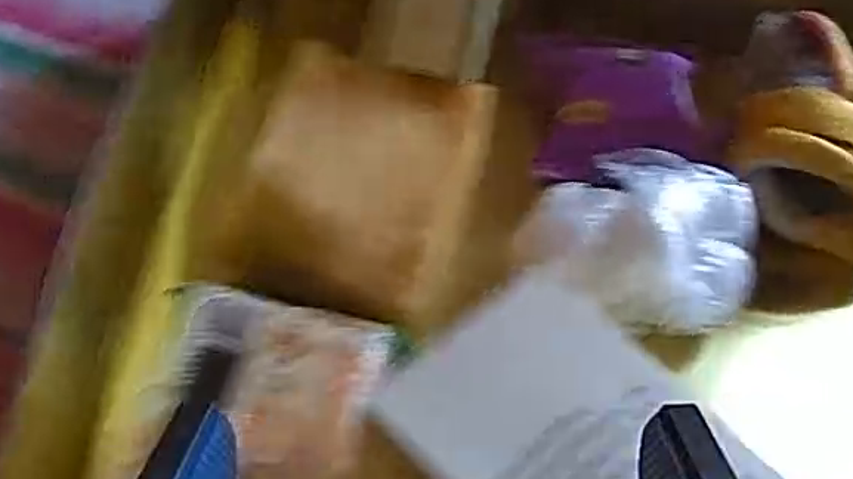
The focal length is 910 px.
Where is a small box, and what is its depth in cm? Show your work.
Location: (435, 14)
Endpoints: (369, 0), (494, 31)
Size in the image = √((494 - 369)² + (31 - 0)²) = 129 px
Real size ≈ 3.6 cm
Depth = focal length · real size / size in the image = 910 · 3.6 / 129 = 25.4 cm
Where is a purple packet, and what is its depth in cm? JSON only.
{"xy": [603, 101], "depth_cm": 26.9}
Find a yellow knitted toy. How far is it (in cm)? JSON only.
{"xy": [819, 154], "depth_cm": 25.2}
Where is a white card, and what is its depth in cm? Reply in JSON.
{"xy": [603, 450], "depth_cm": 15.7}
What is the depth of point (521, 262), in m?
0.23
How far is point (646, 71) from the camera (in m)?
0.27
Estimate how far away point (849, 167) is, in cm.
25.1
